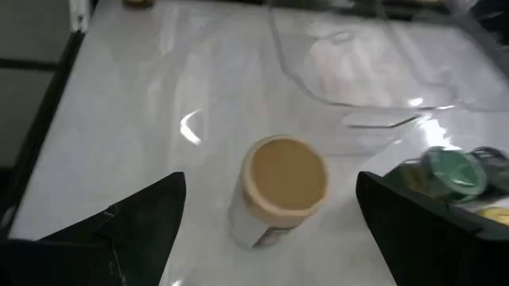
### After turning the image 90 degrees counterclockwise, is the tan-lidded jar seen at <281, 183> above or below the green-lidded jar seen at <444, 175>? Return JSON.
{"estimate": "below"}

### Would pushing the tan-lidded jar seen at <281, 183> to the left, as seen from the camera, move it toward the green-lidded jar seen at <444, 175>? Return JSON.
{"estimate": "no"}

